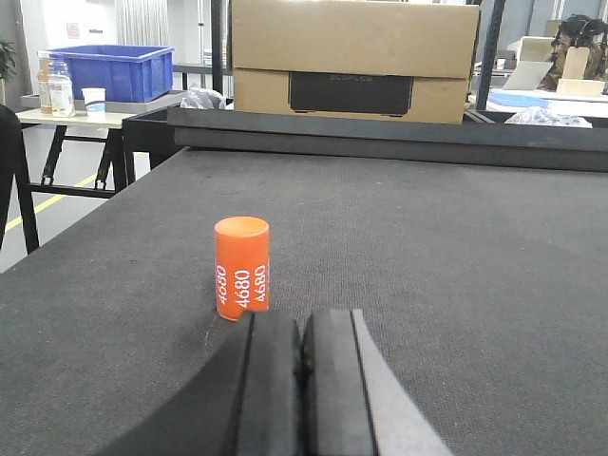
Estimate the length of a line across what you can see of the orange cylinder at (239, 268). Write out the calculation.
Physical size ≈ 4.2 cm
Edge pixels: (216, 269), (268, 267)
Size in pixels = √((268 − 216)² + (269 − 267)²) = 52 px
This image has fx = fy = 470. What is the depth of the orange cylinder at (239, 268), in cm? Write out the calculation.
Depth = focal length × physical size / size in pixels = 470 × 4.2 / 52 = 38.0 cm
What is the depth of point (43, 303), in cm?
41.4
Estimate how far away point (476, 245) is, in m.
0.56
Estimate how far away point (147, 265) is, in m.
0.48
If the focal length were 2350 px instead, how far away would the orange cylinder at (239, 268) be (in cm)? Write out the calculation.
Depth = focal length × physical size / size in pixels = 2350 × 4.2 / 52 = 189.8 cm
